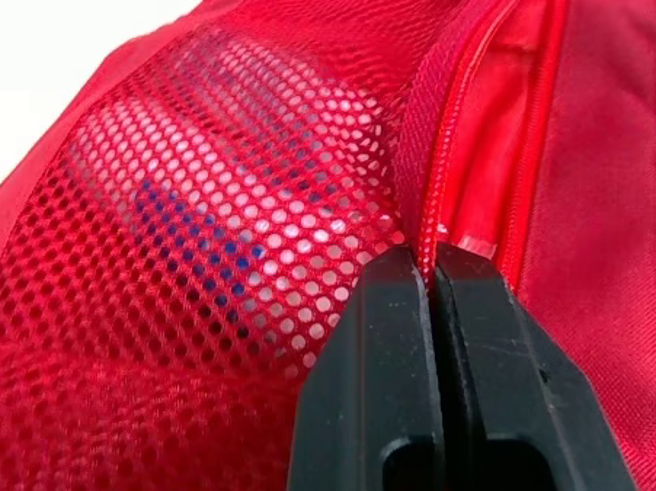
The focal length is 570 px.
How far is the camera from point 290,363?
0.097 meters

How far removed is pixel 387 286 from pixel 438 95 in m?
0.051

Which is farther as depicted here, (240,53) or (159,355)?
(240,53)

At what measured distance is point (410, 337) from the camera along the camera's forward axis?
0.066 meters

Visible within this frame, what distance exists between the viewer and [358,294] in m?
0.074

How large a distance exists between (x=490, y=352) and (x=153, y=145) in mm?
93

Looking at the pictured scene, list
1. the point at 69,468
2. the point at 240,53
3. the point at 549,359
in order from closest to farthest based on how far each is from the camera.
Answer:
1. the point at 549,359
2. the point at 69,468
3. the point at 240,53

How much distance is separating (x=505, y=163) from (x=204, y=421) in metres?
0.087

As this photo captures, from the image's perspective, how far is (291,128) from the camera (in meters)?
0.121

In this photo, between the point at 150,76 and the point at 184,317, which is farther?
the point at 150,76

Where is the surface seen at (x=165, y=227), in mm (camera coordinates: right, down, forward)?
(-32, -4, 114)

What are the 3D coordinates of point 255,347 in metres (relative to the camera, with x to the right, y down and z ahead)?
(-0.012, 0.017, 0.099)

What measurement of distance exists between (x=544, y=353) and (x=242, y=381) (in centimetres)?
5.1

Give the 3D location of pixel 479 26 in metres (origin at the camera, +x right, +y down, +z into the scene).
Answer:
(0.033, -0.048, 0.122)

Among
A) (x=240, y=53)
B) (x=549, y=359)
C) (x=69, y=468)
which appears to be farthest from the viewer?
(x=240, y=53)

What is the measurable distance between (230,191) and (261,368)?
3.6cm

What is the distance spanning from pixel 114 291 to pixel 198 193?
2.4 cm

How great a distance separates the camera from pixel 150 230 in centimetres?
11.6

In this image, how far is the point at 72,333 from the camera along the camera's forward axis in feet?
0.354

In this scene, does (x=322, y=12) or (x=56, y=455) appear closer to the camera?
(x=56, y=455)

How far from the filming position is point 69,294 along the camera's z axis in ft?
0.372

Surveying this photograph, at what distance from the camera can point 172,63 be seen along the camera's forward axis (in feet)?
0.486

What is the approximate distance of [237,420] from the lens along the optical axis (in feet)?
0.308
